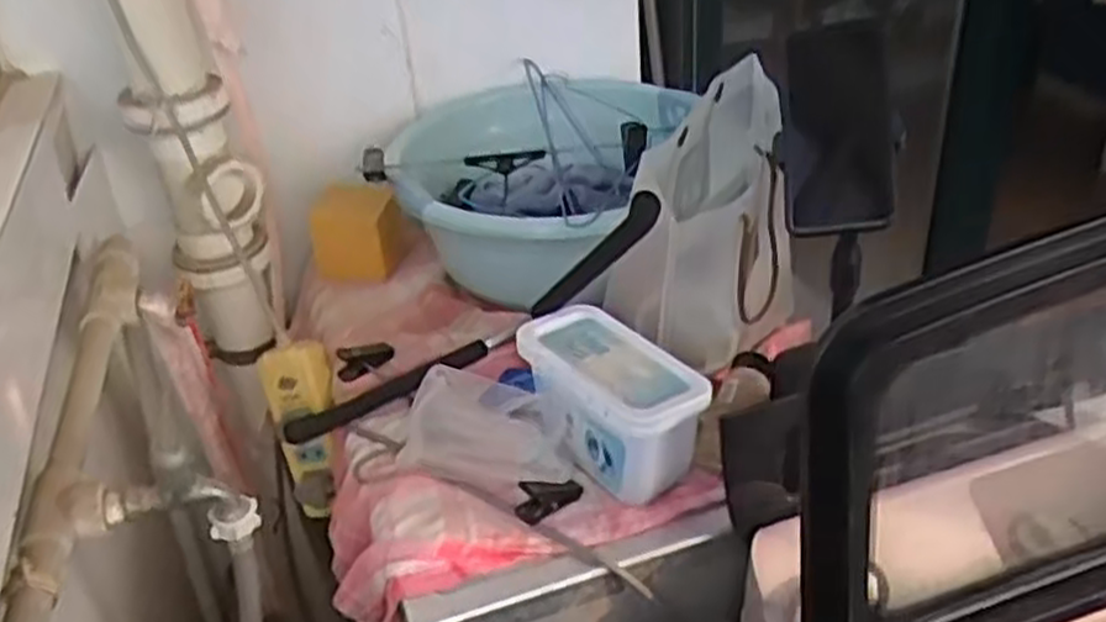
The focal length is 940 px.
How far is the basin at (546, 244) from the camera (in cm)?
104.2
